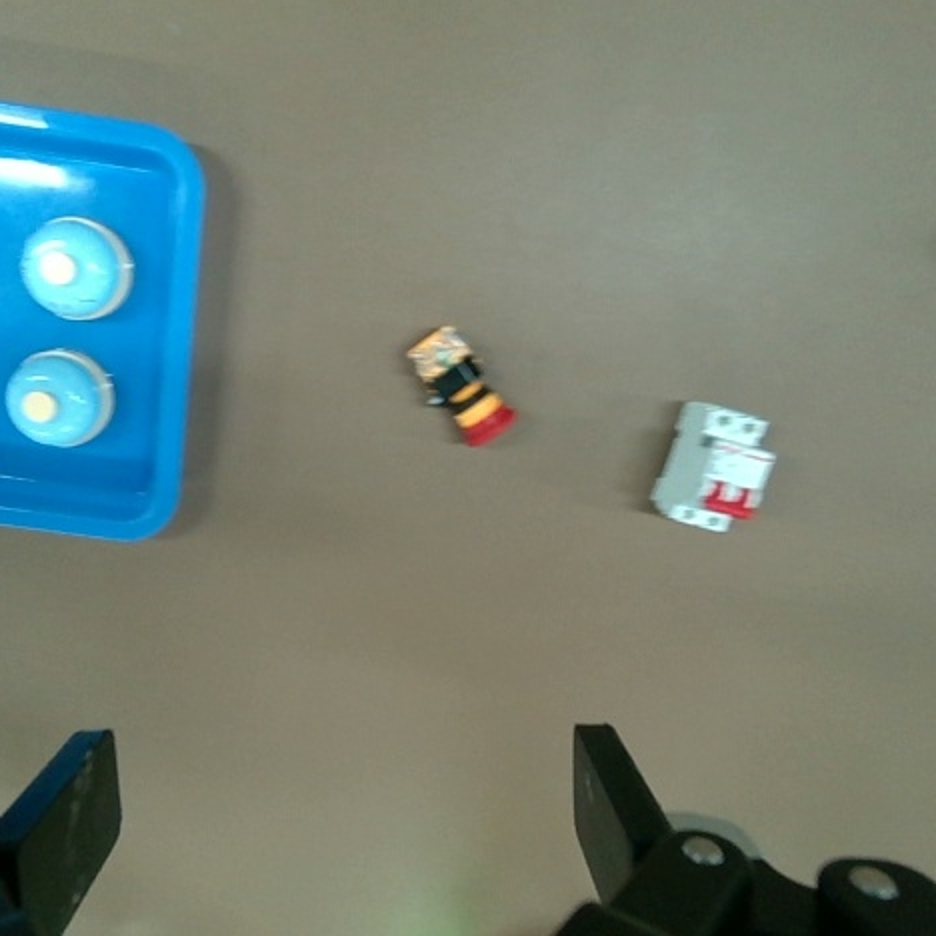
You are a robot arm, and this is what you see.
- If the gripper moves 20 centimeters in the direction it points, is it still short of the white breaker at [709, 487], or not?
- Yes.
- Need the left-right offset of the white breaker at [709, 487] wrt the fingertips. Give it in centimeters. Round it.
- Right 21 centimeters.
